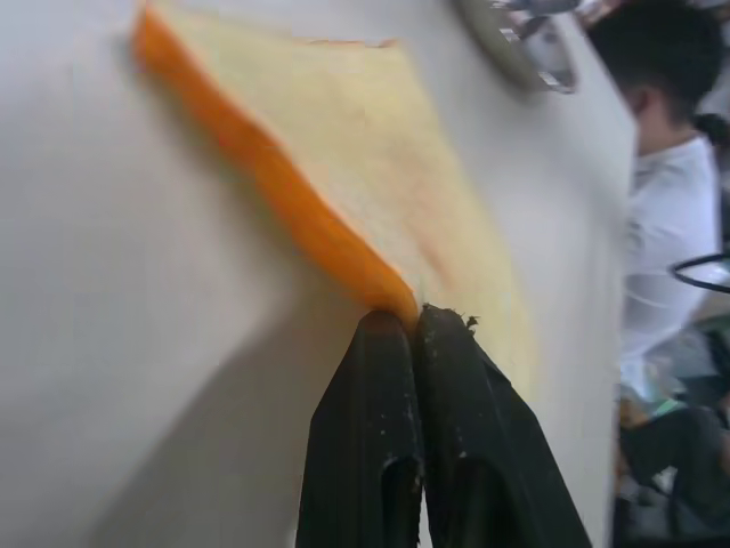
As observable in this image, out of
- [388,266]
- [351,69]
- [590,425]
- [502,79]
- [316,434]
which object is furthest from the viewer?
[502,79]

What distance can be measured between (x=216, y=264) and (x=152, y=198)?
0.02 meters

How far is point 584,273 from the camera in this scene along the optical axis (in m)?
0.27

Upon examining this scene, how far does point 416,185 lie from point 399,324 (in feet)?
0.23

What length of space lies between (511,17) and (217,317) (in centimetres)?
33.8

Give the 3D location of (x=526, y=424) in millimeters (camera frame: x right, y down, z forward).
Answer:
(24, 21, 65)

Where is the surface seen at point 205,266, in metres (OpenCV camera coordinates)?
(-0.036, -0.003, 0.100)

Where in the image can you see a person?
(667, 171)

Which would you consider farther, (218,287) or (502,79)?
(502,79)

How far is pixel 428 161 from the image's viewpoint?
0.15 metres

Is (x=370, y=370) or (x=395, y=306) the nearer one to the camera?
(x=370, y=370)

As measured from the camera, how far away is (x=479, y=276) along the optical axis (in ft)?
0.48

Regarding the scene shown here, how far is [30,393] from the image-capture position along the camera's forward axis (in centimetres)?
7.8

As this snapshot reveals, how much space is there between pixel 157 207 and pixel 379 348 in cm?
6.1

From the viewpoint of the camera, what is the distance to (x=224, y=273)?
101mm

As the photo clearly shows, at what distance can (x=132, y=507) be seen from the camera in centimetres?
7.9

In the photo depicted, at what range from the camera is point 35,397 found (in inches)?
3.06

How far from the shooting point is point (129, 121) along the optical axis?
0.10m
